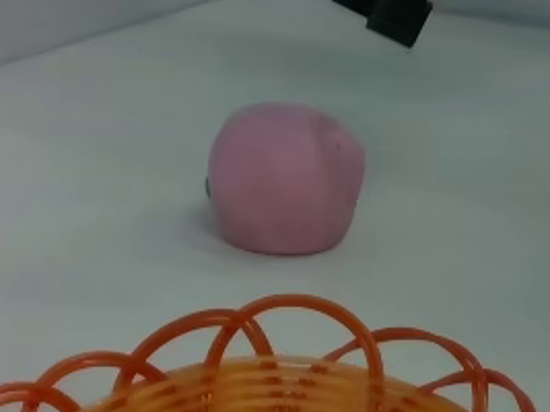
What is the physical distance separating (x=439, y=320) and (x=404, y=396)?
0.334 feet

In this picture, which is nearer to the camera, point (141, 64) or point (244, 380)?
point (244, 380)

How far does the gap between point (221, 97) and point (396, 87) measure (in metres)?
0.097

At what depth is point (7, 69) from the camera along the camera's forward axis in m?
0.649

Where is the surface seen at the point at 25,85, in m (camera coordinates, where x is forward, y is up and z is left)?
(0.625, 0.059, 0.122)

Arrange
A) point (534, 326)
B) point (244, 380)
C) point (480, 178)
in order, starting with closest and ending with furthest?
point (244, 380) < point (534, 326) < point (480, 178)

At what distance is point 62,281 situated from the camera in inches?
16.49

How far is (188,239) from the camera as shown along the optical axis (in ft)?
1.503

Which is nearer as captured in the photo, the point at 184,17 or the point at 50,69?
the point at 50,69

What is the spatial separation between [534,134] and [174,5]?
270mm

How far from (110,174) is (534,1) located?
38.4 centimetres

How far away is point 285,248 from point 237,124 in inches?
1.83

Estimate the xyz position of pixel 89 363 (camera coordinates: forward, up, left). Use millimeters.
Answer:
(285, -36, 42)

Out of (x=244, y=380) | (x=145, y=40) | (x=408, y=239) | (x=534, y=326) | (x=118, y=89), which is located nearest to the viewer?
(x=244, y=380)

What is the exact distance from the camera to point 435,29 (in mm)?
785

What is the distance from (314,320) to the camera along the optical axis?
1.319 ft

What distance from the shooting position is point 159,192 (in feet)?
1.644

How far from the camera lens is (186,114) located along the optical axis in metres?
0.598

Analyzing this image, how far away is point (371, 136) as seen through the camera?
1.905 ft

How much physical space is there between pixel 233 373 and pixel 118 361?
32 mm

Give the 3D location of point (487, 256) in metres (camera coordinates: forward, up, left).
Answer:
(0.458, -0.018, -0.078)

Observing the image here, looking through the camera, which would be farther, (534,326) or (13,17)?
(13,17)

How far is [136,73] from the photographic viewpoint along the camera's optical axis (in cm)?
65.7
